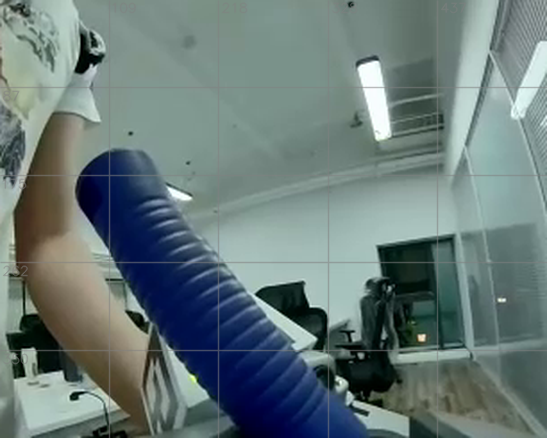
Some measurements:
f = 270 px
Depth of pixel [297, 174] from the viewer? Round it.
4.4m
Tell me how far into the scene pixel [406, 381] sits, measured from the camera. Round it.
2.4m
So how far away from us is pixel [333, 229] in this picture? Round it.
4.1m
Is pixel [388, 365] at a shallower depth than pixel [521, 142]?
no
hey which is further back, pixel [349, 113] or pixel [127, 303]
pixel [127, 303]
